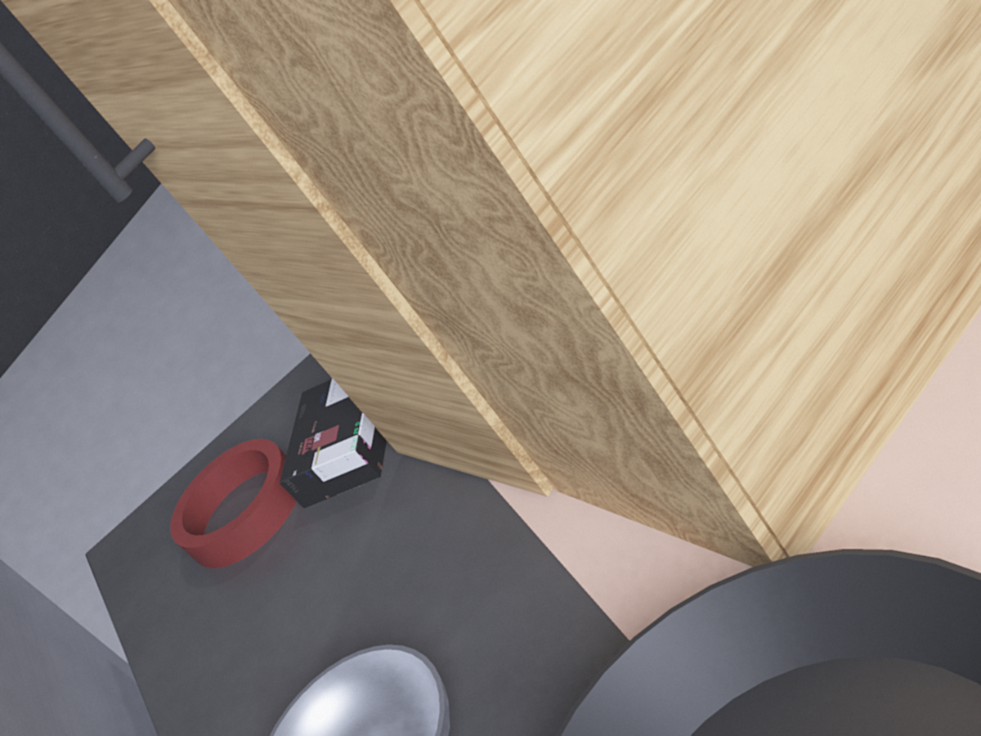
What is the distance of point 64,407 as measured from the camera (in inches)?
129.69

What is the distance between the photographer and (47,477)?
3056mm

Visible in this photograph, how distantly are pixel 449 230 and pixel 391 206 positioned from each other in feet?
0.12

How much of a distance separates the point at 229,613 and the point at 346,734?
179 millimetres

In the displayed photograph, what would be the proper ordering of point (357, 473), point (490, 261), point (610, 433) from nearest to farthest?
point (490, 261) < point (610, 433) < point (357, 473)

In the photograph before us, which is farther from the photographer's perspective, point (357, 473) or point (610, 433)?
point (357, 473)

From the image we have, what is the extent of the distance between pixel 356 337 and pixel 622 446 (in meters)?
0.19

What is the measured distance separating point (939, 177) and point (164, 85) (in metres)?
0.38

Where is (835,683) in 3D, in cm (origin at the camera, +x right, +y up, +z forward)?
(14.9, -13.6, 55.2)

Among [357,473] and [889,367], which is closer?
[889,367]

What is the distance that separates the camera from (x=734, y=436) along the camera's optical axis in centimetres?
56.8

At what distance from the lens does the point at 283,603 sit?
81.6cm

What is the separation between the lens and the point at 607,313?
1.692 ft

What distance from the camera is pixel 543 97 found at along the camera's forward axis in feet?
1.55

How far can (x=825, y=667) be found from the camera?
56.0 cm

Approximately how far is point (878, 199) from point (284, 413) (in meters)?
0.53

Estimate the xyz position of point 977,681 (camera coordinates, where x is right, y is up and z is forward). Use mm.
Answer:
(196, -126, 516)

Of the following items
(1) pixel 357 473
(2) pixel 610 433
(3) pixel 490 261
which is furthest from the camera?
(1) pixel 357 473

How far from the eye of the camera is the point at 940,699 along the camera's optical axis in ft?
1.71

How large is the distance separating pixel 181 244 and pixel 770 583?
328.7 cm

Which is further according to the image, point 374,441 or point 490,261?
point 374,441

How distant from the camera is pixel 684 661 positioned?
1.882 feet

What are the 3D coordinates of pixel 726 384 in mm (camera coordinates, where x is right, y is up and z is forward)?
(103, -7, 559)
